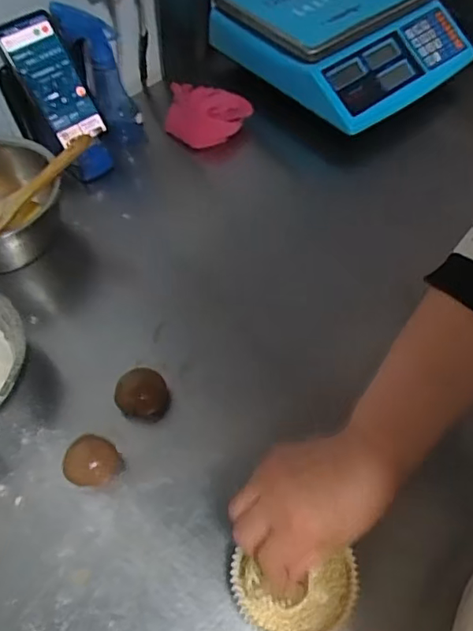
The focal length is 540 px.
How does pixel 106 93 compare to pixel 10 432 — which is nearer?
pixel 10 432

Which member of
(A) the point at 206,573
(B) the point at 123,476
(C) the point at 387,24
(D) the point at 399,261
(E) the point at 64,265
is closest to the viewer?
(A) the point at 206,573

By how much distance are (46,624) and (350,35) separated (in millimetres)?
771

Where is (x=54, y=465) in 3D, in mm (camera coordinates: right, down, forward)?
(-171, 142, 507)

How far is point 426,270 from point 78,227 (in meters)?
0.425

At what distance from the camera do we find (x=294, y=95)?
2.482 feet

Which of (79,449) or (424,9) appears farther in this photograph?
(424,9)

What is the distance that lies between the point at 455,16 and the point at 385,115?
0.872ft

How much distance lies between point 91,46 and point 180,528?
22.74 inches

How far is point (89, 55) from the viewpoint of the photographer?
691 millimetres

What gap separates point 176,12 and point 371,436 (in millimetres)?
686

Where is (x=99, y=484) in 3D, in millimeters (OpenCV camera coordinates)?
(-125, 155, 493)

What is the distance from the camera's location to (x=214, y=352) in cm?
57.4

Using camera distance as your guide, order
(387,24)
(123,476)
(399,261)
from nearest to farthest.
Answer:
1. (123,476)
2. (399,261)
3. (387,24)

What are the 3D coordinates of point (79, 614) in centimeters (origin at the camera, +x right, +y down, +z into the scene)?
(-12.8, 24.3, 43.6)

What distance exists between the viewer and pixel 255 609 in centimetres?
42.0

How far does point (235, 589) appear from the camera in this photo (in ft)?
1.434

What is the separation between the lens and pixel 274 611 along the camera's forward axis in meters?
0.419

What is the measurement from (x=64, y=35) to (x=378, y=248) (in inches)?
18.24

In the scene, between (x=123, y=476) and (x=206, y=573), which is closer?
(x=206, y=573)

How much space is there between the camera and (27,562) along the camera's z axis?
462 millimetres

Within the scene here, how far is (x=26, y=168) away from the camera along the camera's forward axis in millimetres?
654

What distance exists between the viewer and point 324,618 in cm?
41.4
